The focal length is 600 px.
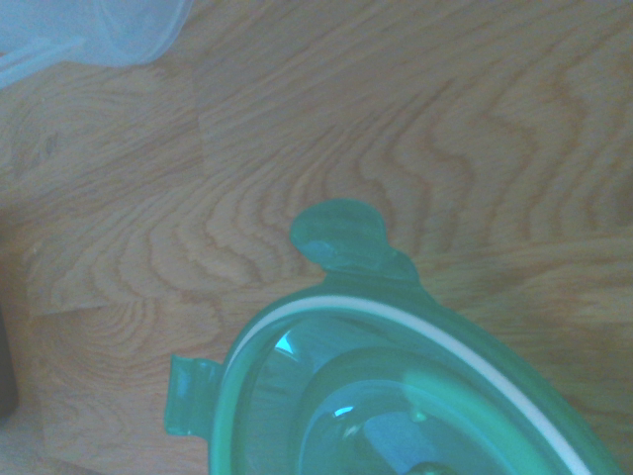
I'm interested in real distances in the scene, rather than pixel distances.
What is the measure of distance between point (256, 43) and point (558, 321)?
0.149 metres

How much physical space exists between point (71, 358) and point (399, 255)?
282mm

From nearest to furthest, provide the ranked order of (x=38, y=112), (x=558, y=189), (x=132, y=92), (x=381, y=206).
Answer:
(x=558, y=189), (x=381, y=206), (x=132, y=92), (x=38, y=112)

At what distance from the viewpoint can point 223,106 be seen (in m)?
0.250

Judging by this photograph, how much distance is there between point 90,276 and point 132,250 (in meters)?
0.057

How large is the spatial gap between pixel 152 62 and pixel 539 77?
19.5 cm

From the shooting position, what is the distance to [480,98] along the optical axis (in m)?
0.165

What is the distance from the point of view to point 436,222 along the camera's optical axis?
0.178 m

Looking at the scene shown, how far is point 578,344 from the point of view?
0.495 feet

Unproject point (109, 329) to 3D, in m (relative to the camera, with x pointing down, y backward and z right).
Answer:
(0.055, -0.343, -0.118)

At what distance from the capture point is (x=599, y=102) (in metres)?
0.143

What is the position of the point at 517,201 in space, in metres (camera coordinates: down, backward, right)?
(-0.008, -0.159, 0.053)

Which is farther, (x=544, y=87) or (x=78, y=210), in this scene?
(x=78, y=210)

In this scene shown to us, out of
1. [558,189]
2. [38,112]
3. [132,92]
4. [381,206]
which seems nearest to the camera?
[558,189]

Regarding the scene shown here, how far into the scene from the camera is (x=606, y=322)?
0.477ft

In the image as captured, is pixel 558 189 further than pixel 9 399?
No

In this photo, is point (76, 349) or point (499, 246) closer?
point (499, 246)

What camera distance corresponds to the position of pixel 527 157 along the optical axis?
15.7 cm

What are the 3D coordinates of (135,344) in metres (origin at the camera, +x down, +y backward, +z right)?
(0.060, -0.322, -0.097)

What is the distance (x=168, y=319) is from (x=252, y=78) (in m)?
0.128

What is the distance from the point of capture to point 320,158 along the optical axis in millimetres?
211

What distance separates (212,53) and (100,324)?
181mm

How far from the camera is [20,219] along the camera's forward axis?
0.435 metres
